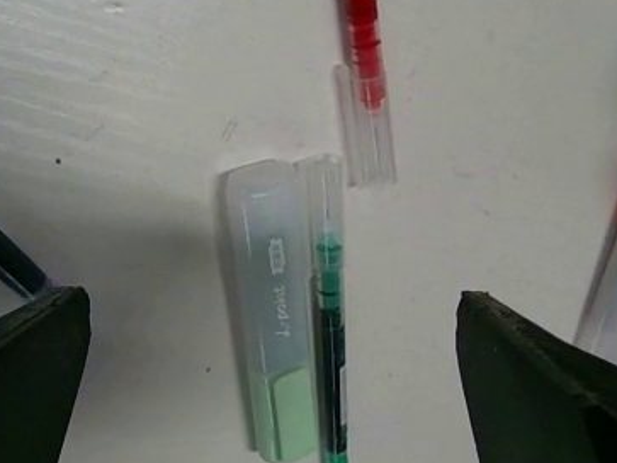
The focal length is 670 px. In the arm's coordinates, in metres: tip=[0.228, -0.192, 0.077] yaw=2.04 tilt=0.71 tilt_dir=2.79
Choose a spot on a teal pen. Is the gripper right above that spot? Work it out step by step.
Teal pen: at (323, 171)
Where the gripper would land: (159, 209)
Offset right in the picture ~ 0.057 m
Offset up in the picture ~ 0.002 m
Picture right, in the arm's axes = (cos(yaw), sin(yaw)) = (cos(2.04), sin(2.04)) = (-0.452, 0.892)
Picture up, in the arm's axes = (-sin(yaw), cos(yaw)) = (-0.892, -0.452)
Move = offset right * picture right + offset up * picture up = 0.057 * (-0.452, 0.892) + 0.002 * (-0.892, -0.452) = (-0.028, 0.050) m
Goal = tip + move = (0.228, -0.192) + (-0.028, 0.050) = (0.200, -0.142) m
Length of the move = sqrt((-0.028)**2 + 0.050**2) = 0.057 m
Lined up (within 0.02 m)? 0.057 >= 0.02, so no
